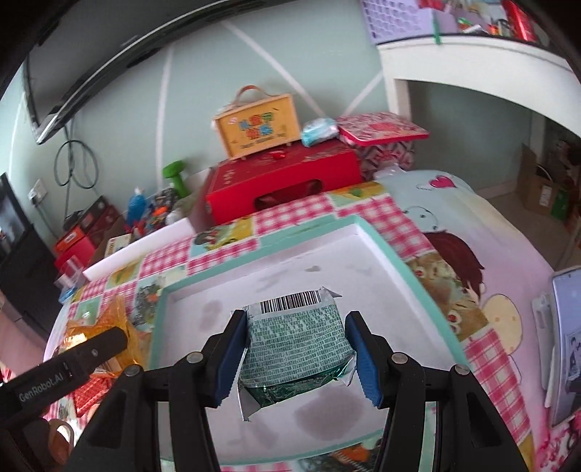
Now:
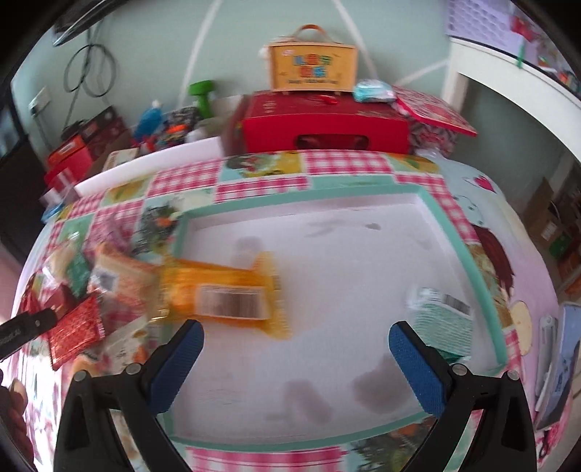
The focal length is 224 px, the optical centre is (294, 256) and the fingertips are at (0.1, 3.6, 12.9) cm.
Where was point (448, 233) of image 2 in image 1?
[387, 254]
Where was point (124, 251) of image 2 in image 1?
[127, 323]
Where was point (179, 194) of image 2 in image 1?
[162, 273]
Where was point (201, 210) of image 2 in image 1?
[176, 284]
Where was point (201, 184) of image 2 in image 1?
[177, 262]
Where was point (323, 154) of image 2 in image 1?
[271, 213]
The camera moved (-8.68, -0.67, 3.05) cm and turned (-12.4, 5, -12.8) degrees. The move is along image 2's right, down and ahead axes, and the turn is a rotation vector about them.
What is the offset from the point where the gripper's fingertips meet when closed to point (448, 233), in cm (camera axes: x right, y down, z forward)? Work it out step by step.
In image 1: (387, 254)
Lens distortion: too large to triangulate
Depth by eye ≈ 20.9 cm
Right of the camera ≈ 17.4 cm
Down from the camera ≈ -2.6 cm
Offset = (right, down, depth) − fingertips = (17.4, -2.6, 20.9) − (0.1, 3.6, 12.9) = (17.3, -6.2, 8.0) cm
Is that point where the fingertips would close? no
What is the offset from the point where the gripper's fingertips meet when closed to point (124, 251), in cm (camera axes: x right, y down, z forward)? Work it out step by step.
In image 1: (127, 323)
Lens distortion: too large to triangulate
Depth by eye ≈ 21.2 cm
Right of the camera ≈ -20.4 cm
Down from the camera ≈ -0.6 cm
Offset = (right, down, depth) − fingertips = (-20.4, -0.6, 21.2) − (0.1, 3.6, 12.9) = (-20.5, -4.2, 8.3) cm
Is that point where the fingertips would close? no
